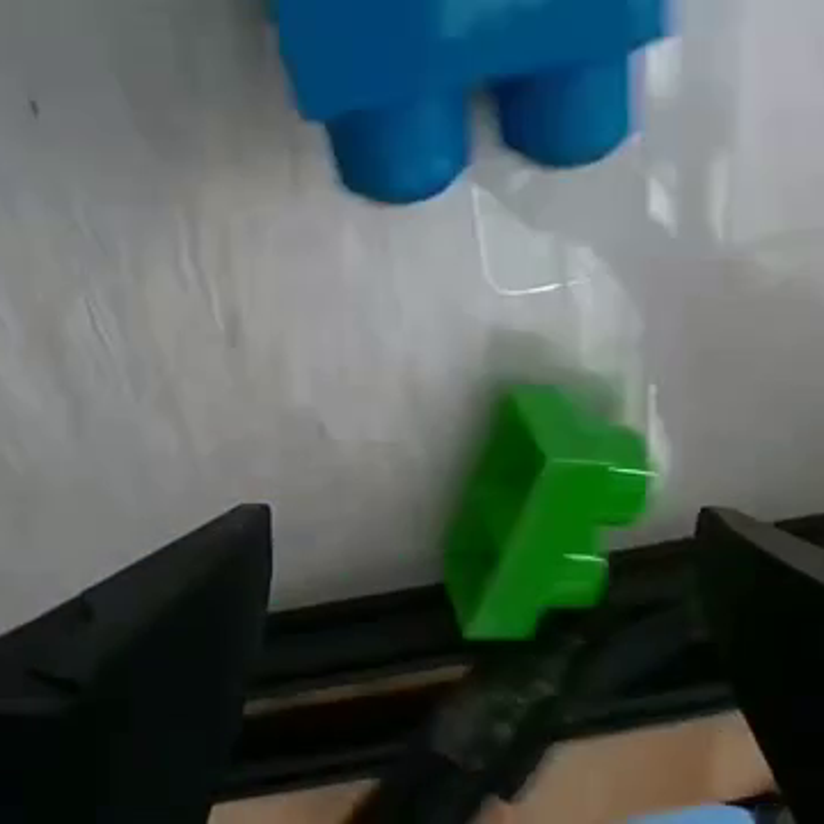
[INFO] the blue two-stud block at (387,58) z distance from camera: 4.9 in
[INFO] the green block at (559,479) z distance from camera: 7.1 in
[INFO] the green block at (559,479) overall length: 2.7 in
